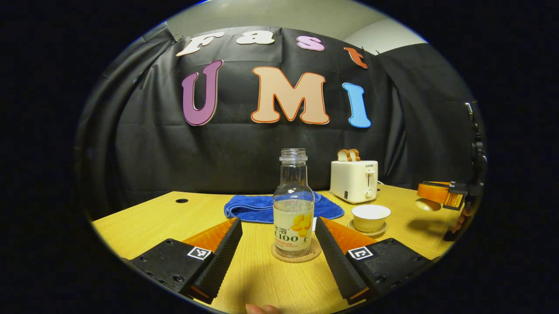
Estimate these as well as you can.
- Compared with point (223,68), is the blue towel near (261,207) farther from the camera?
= no
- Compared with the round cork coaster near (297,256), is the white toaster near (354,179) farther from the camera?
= yes
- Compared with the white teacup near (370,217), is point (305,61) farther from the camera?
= yes
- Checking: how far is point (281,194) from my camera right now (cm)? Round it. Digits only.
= 19
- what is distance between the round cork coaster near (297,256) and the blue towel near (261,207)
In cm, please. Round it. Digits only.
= 23
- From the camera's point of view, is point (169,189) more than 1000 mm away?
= no
